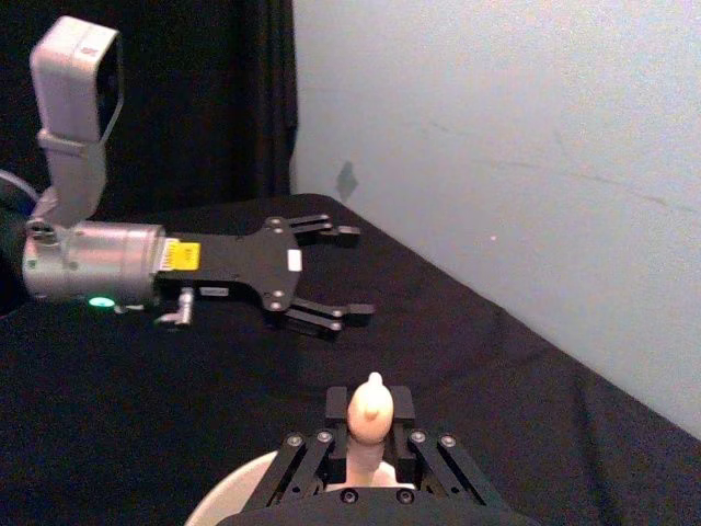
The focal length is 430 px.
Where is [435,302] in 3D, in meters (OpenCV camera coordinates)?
(0.104, 0.047, 0.512)

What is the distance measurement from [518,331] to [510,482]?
19.5 centimetres

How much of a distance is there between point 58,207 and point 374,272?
1.275 feet

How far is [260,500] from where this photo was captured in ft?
0.352

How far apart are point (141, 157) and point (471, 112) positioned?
615mm

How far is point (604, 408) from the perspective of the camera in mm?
375

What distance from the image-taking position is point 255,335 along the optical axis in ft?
1.444

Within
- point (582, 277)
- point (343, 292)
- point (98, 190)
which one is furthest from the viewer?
point (343, 292)

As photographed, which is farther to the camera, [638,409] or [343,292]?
[343,292]

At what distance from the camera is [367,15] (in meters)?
0.622

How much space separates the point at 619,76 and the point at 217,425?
0.436m

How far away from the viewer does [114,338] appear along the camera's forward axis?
418 millimetres

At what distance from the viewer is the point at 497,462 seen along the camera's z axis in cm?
32.2

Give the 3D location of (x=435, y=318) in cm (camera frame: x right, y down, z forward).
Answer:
(9.8, 6.2, 48.4)

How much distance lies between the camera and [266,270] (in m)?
0.300

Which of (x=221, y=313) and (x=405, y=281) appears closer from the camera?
(x=221, y=313)

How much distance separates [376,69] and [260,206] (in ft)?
0.978

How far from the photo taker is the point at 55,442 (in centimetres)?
30.9

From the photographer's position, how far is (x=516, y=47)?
17.07 inches

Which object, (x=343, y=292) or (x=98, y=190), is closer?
(x=98, y=190)

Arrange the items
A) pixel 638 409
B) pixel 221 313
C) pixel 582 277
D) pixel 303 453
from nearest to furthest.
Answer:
pixel 303 453 → pixel 638 409 → pixel 582 277 → pixel 221 313

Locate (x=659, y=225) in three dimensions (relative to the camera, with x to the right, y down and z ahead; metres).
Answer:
(0.258, -0.032, 0.354)

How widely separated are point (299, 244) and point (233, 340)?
0.148 meters
